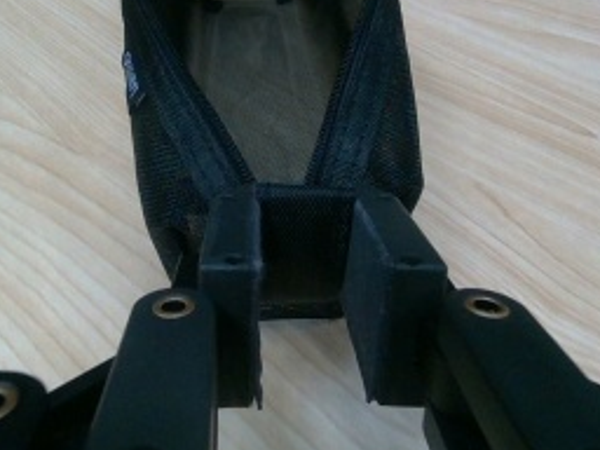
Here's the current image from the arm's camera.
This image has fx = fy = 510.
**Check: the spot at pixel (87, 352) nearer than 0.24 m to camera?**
Yes

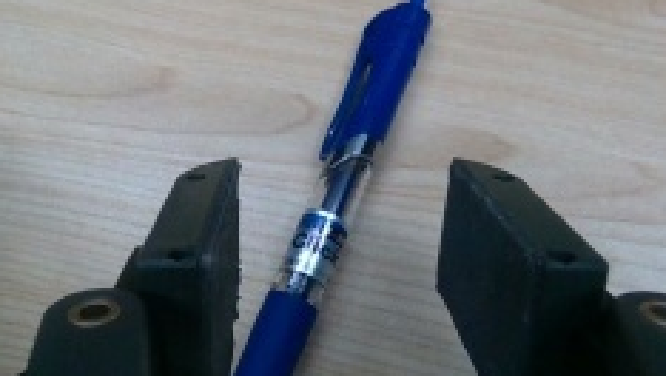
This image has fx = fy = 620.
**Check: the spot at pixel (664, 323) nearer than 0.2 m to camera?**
Yes

